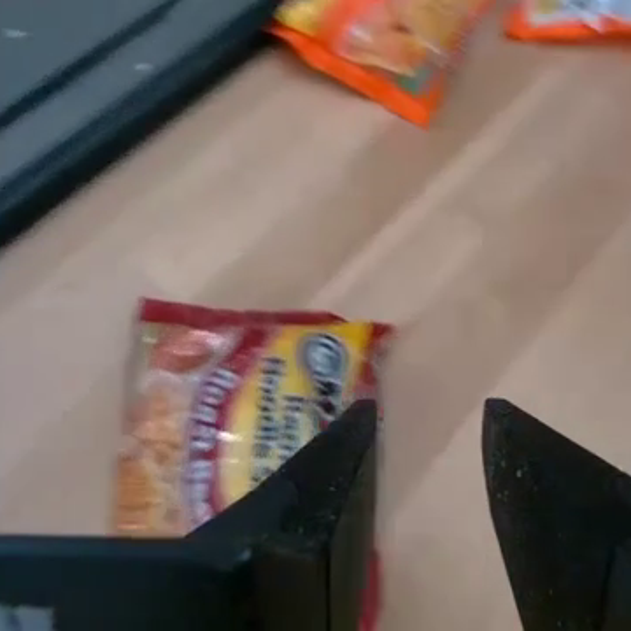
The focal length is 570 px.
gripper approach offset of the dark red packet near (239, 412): 8.7 centimeters
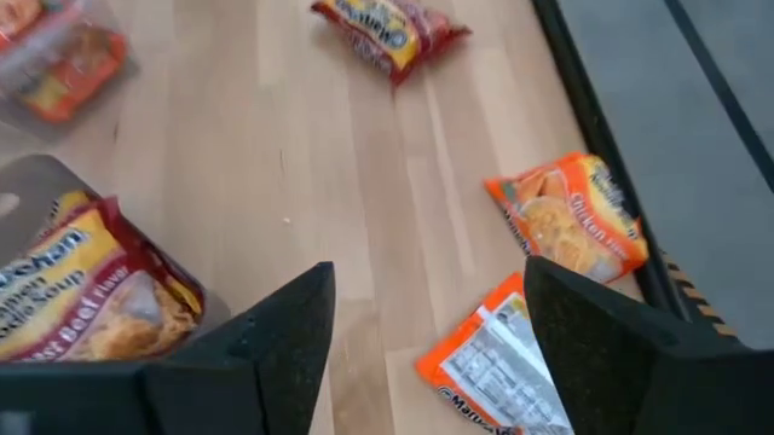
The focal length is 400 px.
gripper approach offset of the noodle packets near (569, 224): 22.1 centimeters
